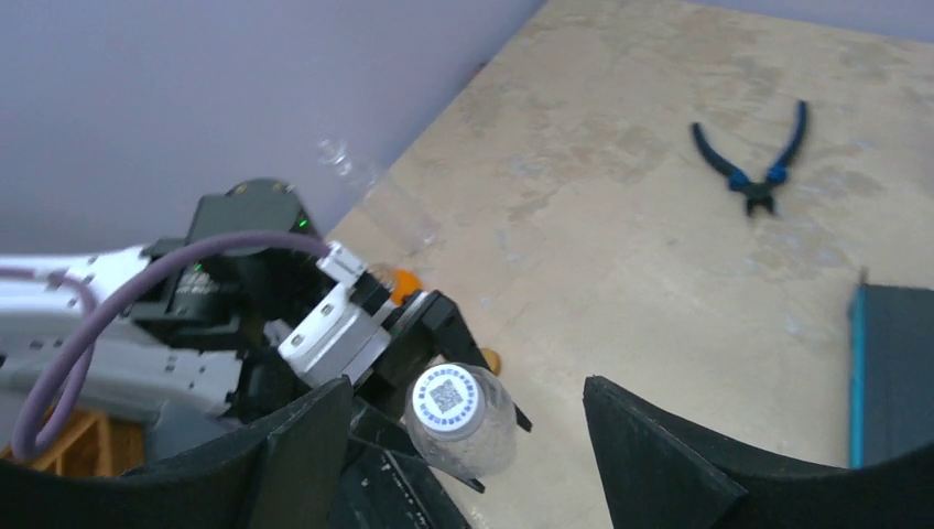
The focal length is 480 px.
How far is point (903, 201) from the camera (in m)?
0.445
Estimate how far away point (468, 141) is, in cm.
76.2
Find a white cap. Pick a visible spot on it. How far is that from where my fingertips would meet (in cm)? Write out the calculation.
Where the fingertips would meet: at (467, 388), depth ≈ 14.6 cm
White cap: at (448, 405), depth ≈ 20.5 cm
Ahead = object depth − fingertip depth = 20.5 − 14.6 = 5.9 cm
Right of the fingertips ≈ -0.9 cm
Down from the fingertips ≈ 2.2 cm
Total distance = √(ahead² + right² + down²) = √(5.9² + (-0.9)² + 2.2²) = 6.4 cm
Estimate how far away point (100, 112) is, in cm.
57.4
